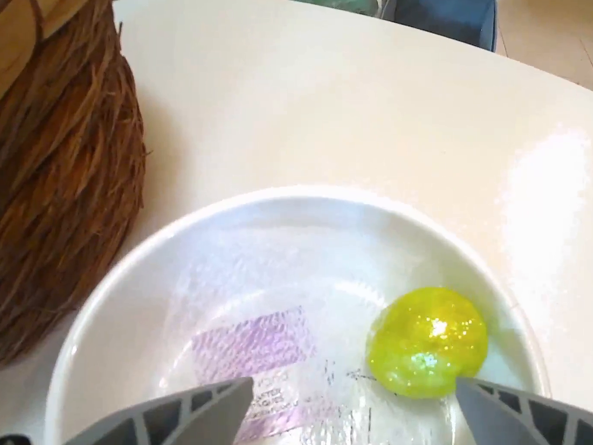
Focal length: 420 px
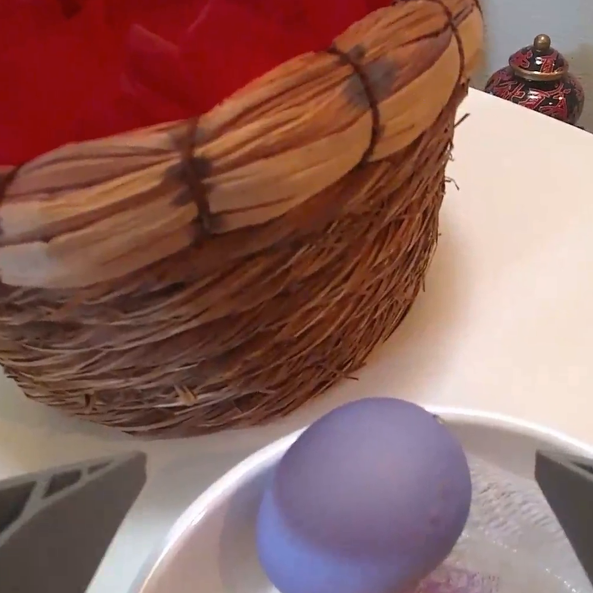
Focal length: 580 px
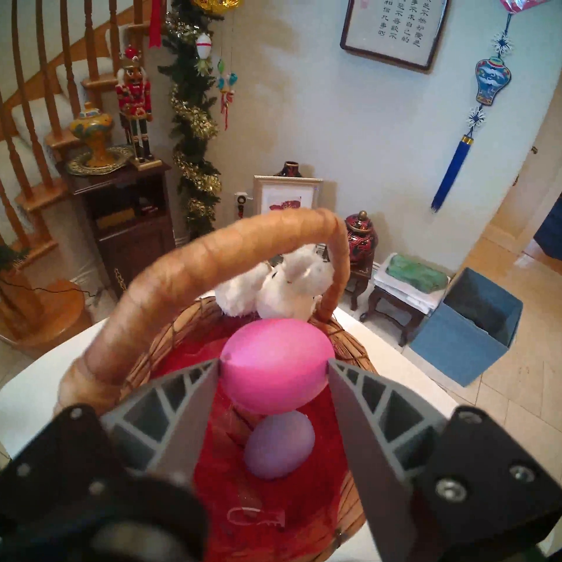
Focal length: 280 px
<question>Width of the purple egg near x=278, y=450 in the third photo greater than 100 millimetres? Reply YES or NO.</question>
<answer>NO</answer>
